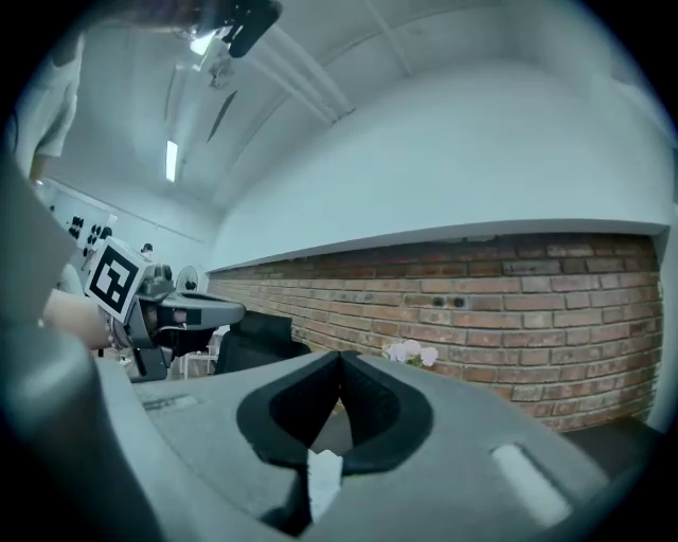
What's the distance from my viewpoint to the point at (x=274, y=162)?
6.3 feet
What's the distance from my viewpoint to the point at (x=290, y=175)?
4.5 feet
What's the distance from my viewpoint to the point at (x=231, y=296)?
6.1 feet
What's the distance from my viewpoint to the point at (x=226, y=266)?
6.3 feet
